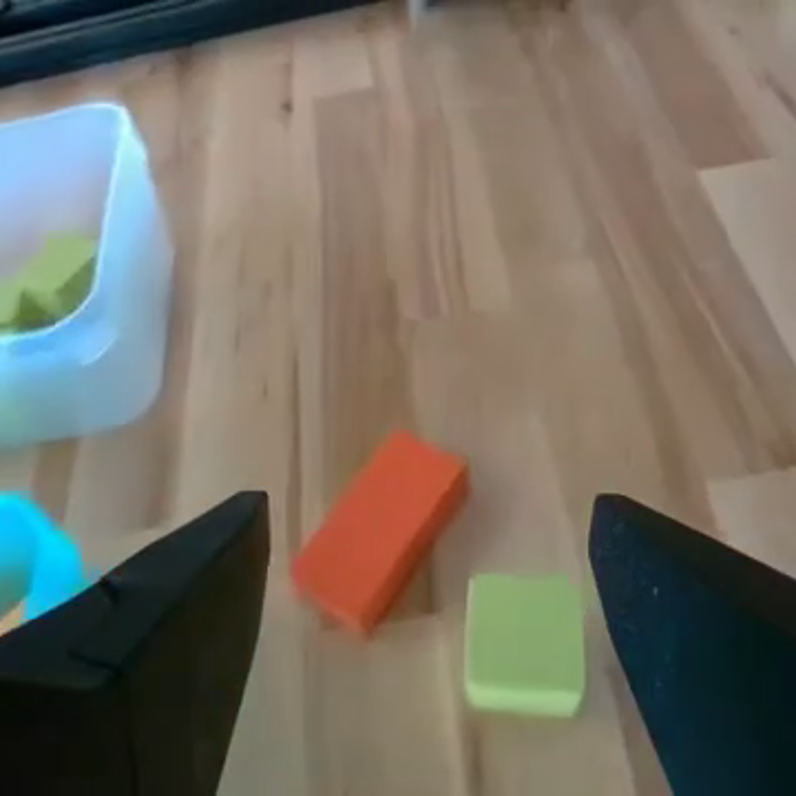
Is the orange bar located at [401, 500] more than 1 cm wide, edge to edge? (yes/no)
Yes.

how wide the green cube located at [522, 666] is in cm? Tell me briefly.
It's about 2.9 cm across.

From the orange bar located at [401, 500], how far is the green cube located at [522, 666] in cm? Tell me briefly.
Somewhere around 6.7 cm.

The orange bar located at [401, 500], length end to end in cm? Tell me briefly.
6.2 cm, roughly.

